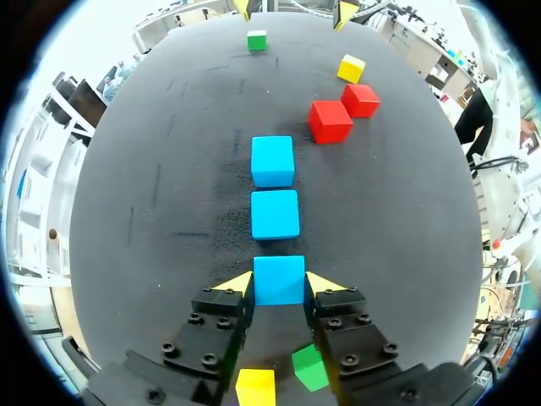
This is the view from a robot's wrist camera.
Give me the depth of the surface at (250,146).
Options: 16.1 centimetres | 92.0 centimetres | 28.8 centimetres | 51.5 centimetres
16.1 centimetres
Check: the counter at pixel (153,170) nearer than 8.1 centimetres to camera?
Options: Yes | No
No
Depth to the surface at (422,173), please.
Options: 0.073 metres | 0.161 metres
0.161 metres
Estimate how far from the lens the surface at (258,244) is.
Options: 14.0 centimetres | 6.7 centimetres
14.0 centimetres
